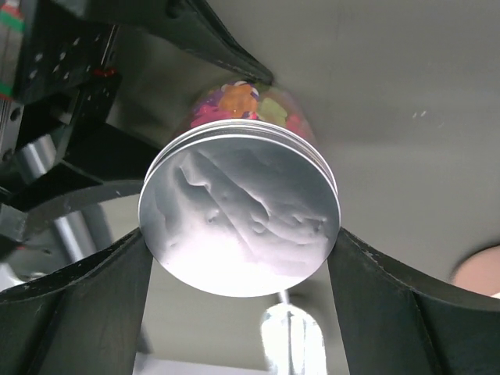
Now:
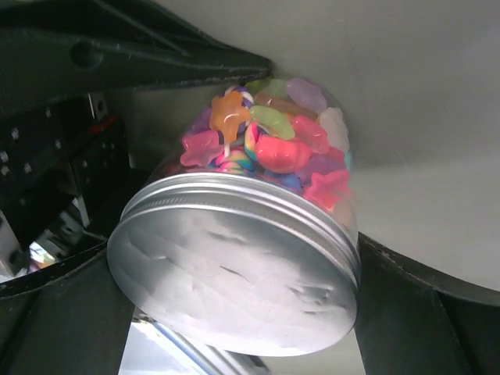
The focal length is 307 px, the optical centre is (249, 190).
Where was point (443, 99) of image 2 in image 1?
[373, 146]
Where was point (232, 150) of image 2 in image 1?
moved
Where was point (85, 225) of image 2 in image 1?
[61, 156]
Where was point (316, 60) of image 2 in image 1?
[304, 88]
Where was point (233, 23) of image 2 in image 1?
[256, 36]
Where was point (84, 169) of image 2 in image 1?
[86, 103]
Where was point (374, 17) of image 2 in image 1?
[352, 75]
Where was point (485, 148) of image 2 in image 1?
[387, 188]
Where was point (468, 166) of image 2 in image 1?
[373, 198]
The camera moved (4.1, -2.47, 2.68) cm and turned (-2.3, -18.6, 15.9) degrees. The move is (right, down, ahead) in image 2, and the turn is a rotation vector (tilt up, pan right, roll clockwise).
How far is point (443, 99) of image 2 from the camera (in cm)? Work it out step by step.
Same point in image 1: (373, 146)
Lens distortion: small
Without the rotation = (373, 146) rotated by (2.3, 18.6, -15.9) degrees = (488, 67)
Shift in x = 488 - 443 = 45 px
Pixels from centre = 488 - 249 = 239 px
Depth = (focal length * move right - pixels from centre * move ahead) / shift = (307 * 4.1 - 239 * 2.68) / 45 = (1258.7 - 640.52) / 45 = 618.18 / 45 = 13.7 cm
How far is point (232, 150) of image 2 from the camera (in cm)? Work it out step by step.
Same point in image 1: it moved, so can't triangulate
Depth: about 12.2 cm
